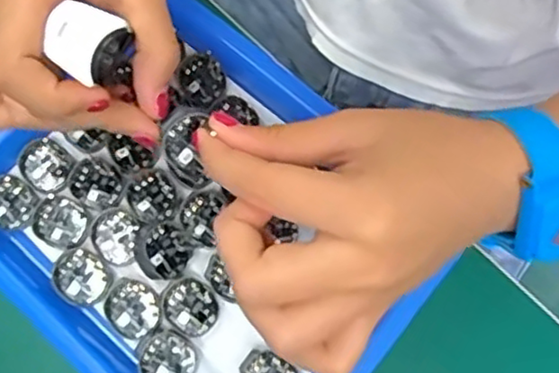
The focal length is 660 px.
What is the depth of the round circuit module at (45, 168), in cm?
34.7
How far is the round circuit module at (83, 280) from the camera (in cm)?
32.8
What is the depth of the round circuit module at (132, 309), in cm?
32.2
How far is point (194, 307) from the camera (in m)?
0.320
